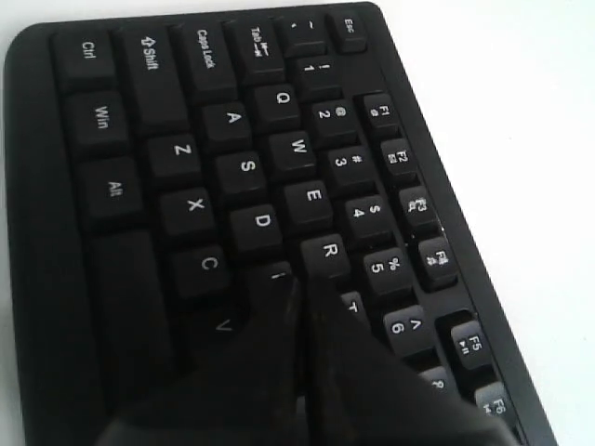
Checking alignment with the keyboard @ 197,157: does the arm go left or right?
Left

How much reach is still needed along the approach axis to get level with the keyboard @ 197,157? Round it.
4 centimeters

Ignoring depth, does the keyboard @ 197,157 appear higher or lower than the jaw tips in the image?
Higher

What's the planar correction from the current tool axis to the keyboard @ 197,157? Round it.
3 centimeters to the left, then 4 centimeters up

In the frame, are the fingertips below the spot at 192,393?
No

